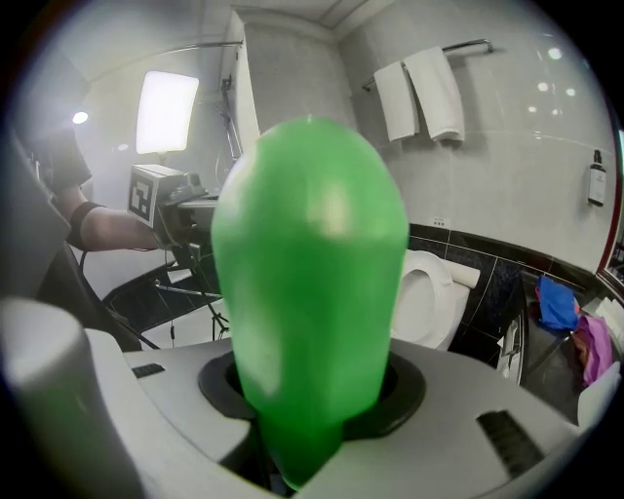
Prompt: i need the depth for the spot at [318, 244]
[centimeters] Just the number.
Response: 4.6

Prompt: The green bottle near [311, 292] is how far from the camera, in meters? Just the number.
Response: 0.048

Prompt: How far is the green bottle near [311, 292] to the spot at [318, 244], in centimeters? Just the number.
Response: 1.6

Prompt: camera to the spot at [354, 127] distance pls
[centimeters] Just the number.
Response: 65.2

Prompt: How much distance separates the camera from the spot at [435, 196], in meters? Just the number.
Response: 0.513

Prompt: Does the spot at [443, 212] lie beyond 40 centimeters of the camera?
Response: Yes.

